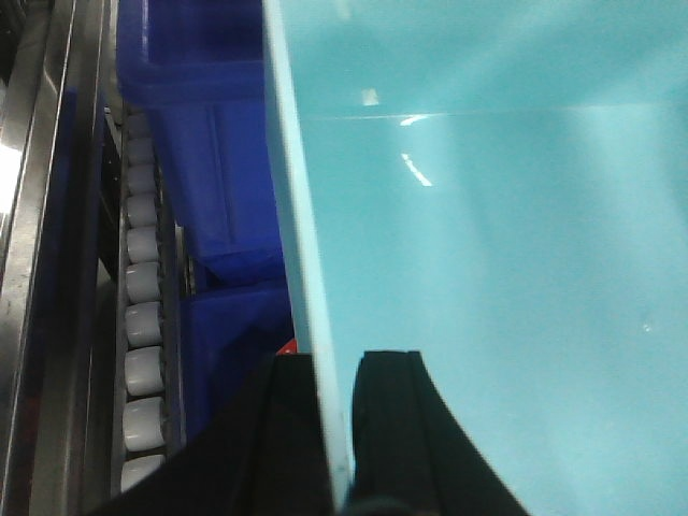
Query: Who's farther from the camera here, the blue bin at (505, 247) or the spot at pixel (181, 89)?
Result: The spot at pixel (181, 89).
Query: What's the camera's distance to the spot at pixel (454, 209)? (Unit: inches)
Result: 9 inches.
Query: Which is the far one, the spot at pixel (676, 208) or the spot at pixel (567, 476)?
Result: The spot at pixel (676, 208).
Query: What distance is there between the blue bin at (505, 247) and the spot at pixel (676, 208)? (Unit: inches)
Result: 4 inches.
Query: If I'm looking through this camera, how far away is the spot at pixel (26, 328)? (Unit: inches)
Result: 14 inches.
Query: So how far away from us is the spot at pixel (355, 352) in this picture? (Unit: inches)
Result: 8 inches.
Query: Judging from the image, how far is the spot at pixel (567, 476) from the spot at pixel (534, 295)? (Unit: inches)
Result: 3 inches.
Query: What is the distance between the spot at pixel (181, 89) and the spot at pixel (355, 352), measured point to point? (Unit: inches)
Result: 7 inches.
